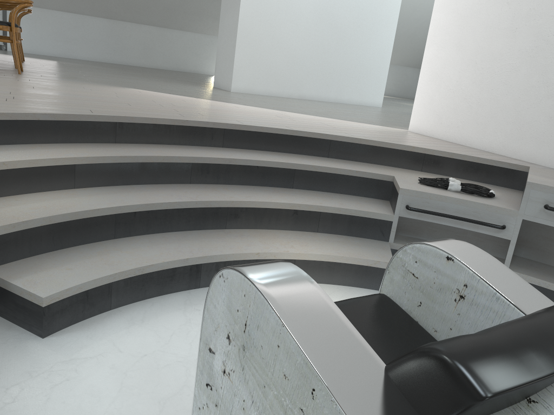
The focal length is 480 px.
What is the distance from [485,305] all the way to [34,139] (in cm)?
243

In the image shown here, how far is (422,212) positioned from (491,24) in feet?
6.15

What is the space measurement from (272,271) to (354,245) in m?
1.75

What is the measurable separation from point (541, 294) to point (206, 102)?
374cm

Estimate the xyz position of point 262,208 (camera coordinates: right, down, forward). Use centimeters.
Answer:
(-9, 9, 281)

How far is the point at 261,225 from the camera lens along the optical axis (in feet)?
9.33

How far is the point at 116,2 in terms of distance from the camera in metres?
9.80

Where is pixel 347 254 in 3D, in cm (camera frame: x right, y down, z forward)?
(39, 34, 264)

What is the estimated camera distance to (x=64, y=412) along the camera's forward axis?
1.49m

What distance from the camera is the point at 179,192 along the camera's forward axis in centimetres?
276

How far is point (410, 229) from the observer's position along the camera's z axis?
10.1 feet

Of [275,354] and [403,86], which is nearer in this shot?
[275,354]

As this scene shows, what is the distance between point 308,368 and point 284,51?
6319mm

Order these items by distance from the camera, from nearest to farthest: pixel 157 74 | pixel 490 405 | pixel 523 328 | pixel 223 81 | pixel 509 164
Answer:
pixel 490 405
pixel 523 328
pixel 509 164
pixel 223 81
pixel 157 74

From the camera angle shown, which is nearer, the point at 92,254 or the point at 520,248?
the point at 92,254

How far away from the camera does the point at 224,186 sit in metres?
3.01

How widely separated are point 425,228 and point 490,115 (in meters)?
1.28

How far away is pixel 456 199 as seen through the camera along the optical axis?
2787 mm

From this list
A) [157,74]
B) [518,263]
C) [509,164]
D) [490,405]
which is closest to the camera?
[490,405]

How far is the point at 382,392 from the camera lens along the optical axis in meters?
0.86

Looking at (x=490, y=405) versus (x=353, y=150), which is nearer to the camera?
(x=490, y=405)

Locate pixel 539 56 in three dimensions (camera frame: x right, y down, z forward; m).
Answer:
(1.85, -0.96, 3.38)

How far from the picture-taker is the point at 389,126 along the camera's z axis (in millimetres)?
4744
